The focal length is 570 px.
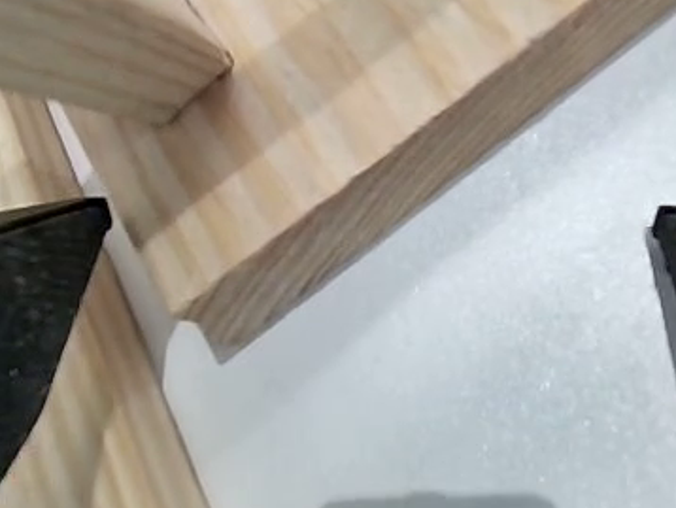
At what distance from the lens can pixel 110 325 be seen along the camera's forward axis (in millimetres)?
118

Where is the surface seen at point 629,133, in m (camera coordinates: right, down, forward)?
(0.052, -0.022, 0.097)

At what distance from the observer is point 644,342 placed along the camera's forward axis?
9.0 centimetres

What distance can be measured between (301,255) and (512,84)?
4.5 centimetres

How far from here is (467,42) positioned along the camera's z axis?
0.280ft

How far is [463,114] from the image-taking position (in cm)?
8.8

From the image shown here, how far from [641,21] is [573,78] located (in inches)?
0.60

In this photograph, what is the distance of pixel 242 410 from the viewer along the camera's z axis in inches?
4.35

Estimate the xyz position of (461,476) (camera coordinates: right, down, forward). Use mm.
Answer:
(20, 36, 94)

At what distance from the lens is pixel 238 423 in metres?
0.110

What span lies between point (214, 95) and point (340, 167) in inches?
1.11

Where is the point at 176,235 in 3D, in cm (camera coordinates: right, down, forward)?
(-2.6, -0.3, 9.5)

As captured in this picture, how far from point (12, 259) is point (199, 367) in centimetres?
4.7

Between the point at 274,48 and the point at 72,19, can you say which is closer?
the point at 72,19

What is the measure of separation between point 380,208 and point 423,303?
0.019 metres

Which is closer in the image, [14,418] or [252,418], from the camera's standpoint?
[14,418]

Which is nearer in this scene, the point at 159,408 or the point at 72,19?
the point at 72,19

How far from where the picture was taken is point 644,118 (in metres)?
0.097

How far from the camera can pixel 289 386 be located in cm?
10.8

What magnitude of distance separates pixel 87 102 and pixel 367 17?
4.5 cm

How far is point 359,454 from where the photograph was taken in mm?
101
